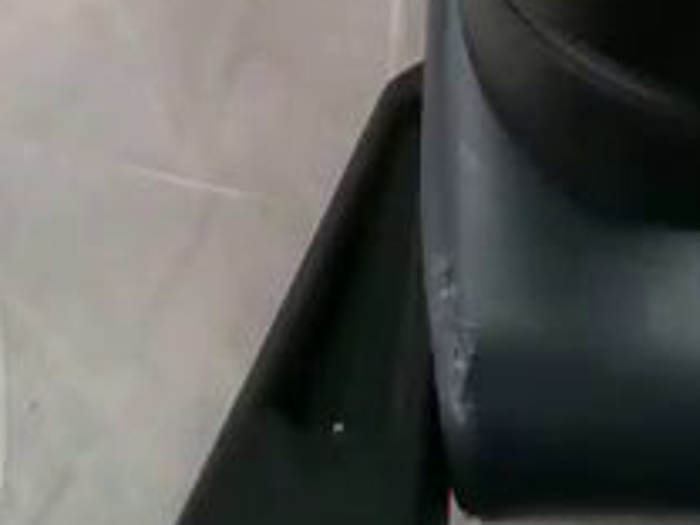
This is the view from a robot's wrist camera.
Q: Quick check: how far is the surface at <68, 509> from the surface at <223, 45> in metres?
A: 0.075 m
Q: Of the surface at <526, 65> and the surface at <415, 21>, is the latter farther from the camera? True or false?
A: true
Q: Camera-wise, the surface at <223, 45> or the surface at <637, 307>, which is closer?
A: the surface at <637, 307>
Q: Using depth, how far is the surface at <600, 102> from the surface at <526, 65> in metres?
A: 0.005 m
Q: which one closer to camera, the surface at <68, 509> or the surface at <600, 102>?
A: the surface at <600, 102>
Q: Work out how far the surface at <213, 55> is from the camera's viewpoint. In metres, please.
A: 0.184 m
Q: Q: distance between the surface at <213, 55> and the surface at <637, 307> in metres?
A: 0.125 m
